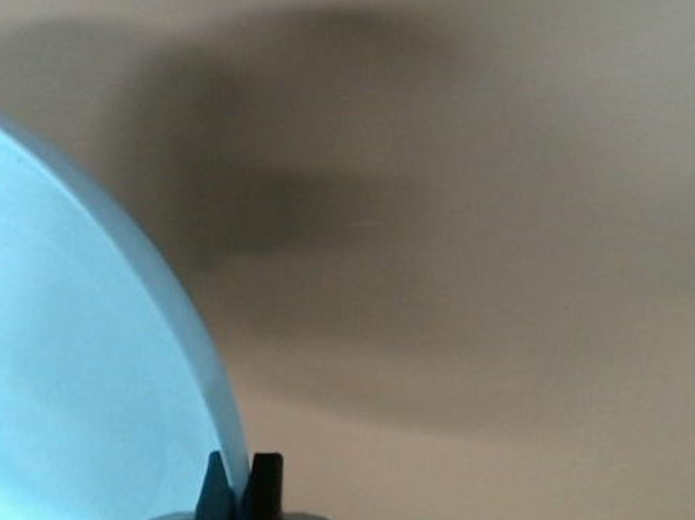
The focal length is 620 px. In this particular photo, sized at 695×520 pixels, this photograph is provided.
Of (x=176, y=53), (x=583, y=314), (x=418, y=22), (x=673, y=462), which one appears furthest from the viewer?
(x=673, y=462)

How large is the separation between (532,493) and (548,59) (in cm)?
22.9

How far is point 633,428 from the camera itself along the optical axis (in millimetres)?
294

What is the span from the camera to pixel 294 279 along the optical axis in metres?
0.290

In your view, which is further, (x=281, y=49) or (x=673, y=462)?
(x=673, y=462)

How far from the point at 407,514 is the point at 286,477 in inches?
2.97

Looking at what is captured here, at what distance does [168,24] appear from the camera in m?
0.233

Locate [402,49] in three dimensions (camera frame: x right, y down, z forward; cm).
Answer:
(1.9, -7.5, 22.1)

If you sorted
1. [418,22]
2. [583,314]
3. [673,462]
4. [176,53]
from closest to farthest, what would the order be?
[418,22]
[176,53]
[583,314]
[673,462]

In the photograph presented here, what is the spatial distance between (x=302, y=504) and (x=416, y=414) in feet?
0.397

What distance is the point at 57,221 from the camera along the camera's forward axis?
0.158m

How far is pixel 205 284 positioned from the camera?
0.998ft

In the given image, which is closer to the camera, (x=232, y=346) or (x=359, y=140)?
(x=359, y=140)

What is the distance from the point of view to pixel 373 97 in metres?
0.233

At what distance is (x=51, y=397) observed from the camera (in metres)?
0.189

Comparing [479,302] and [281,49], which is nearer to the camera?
[281,49]

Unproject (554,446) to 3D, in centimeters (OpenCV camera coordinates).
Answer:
(10.1, 9.2, 31.2)

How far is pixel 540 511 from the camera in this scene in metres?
0.340

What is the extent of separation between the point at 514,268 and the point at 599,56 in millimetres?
88

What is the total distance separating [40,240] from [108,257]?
2.4 cm

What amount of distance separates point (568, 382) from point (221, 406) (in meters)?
0.194

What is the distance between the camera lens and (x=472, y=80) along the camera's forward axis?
22.2 centimetres

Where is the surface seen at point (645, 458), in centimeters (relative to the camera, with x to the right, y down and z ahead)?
(13.9, 9.4, 30.3)
